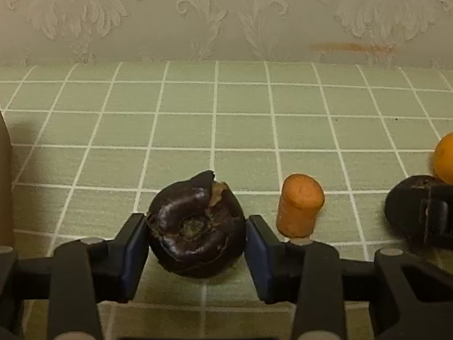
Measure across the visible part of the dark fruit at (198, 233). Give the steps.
Actual size ≈ 3.6 cm
Edges: (173, 182), (218, 272)
Size in the image = √((218 - 173)² + (272 - 182)²) = 101 px
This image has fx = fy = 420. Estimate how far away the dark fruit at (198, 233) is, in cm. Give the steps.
Depth = focal length · actual size / size in the image = 420 · 3.6 / 101 = 15.0 cm
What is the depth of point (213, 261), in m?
0.139
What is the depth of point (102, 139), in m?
0.247
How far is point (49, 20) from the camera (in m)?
0.330
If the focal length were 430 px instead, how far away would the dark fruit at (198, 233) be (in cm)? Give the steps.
Depth = focal length · actual size / size in the image = 430 · 3.6 / 101 = 15.3 cm
